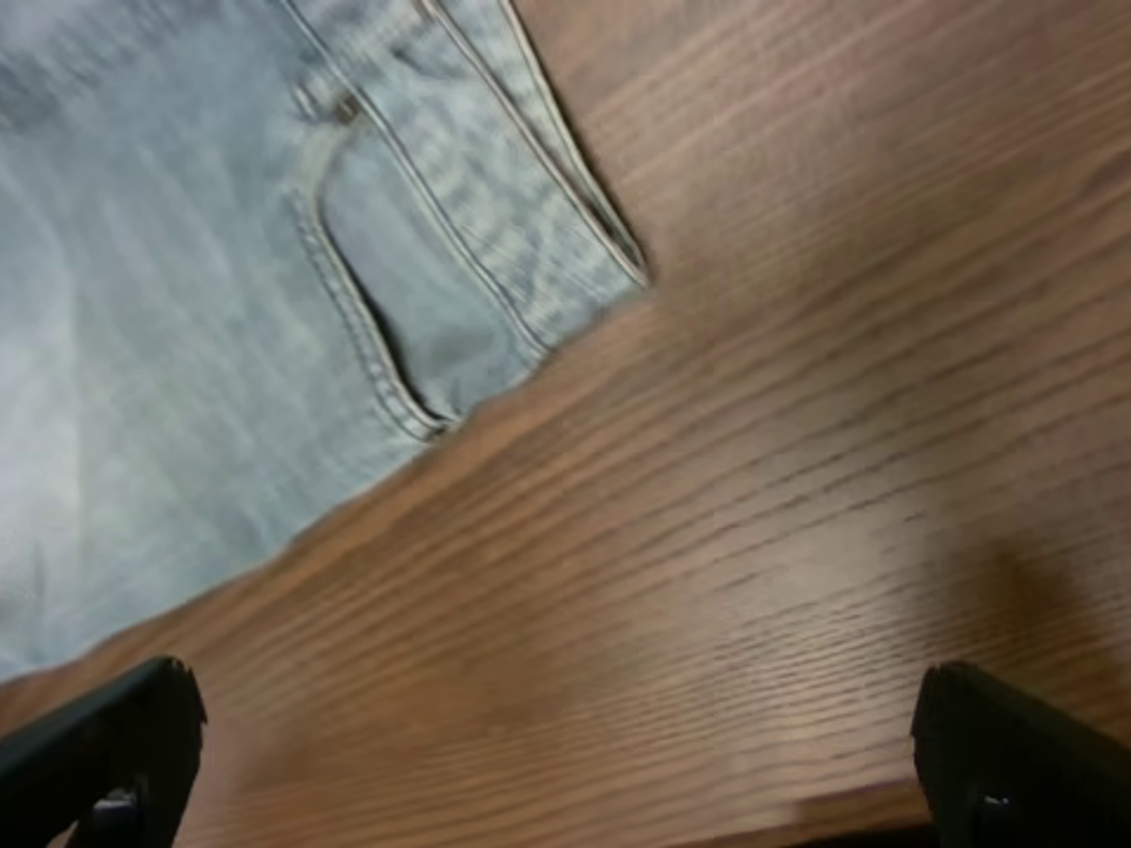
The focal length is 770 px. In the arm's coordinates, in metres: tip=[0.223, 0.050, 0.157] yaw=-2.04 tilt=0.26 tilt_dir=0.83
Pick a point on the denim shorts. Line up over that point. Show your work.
Denim shorts: pixel (215, 232)
Where the gripper would land: (688, 349)
Error right in the picture ≈ -0.175 m
Error up in the picture ≈ 0.032 m
Picture right, in the arm's axes = (cos(yaw), sin(yaw)) = (cos(-2.04), sin(-2.04)) = (-0.452, -0.892)
Picture up, in the arm's axes = (-sin(yaw), cos(yaw)) = (0.892, -0.452)
Move = error right × picture right + error up × picture up = -0.175 × (-0.452, -0.892) + 0.032 × (0.892, -0.452) = (0.108, 0.142) m
Target = tip + move = (0.223, 0.050) + (0.108, 0.142) = (0.331, 0.192) m
Distance to move = √(0.108² + 0.142²) = 0.178 m
Lined up before moving (within 0.02 m)? 0.178 ≥ 0.02, so no
